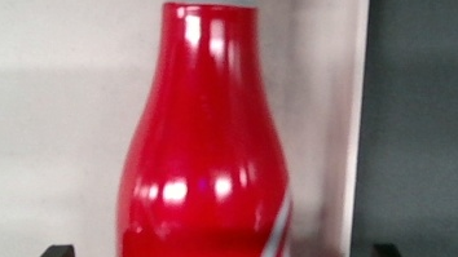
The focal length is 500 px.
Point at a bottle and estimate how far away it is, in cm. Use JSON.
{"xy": [205, 212], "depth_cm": 13.4}
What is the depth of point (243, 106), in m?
0.143
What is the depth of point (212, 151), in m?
0.137
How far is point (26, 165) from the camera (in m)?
0.184
